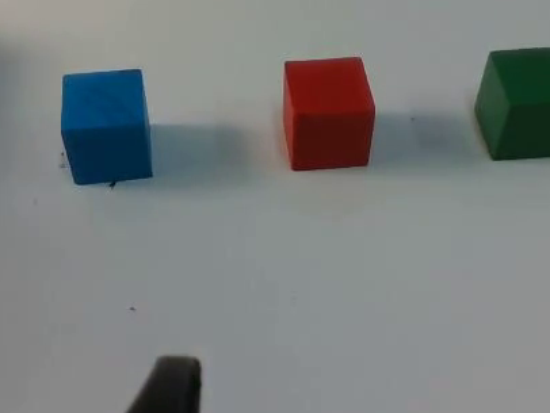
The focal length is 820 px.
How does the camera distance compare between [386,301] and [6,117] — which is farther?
[6,117]

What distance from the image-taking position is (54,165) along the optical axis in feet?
1.68

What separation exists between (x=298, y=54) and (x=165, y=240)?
0.19 m

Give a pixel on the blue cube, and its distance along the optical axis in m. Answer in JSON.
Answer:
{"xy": [106, 123], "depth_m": 0.469}

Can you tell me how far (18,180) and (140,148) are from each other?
83mm

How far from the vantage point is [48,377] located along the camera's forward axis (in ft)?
1.37

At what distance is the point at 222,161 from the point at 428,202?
0.420 ft

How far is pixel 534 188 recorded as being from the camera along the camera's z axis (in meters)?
0.50

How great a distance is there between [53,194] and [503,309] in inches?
10.53

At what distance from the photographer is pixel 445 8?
0.62 m

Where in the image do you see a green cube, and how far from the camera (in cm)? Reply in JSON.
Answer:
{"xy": [533, 100], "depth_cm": 48.1}

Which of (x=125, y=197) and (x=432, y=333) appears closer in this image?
(x=432, y=333)

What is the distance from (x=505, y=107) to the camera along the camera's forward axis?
19.17 inches

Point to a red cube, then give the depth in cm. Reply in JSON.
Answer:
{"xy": [327, 113], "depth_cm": 47.4}

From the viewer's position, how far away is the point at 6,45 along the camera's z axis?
58.8cm

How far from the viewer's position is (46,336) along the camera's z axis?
0.43 metres

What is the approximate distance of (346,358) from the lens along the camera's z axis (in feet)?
1.40

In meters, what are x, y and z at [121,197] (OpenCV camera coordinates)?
(-0.093, -0.006, 0.496)

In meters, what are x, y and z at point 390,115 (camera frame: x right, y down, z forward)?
(0.076, -0.060, 0.545)

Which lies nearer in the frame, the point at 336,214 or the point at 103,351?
the point at 103,351
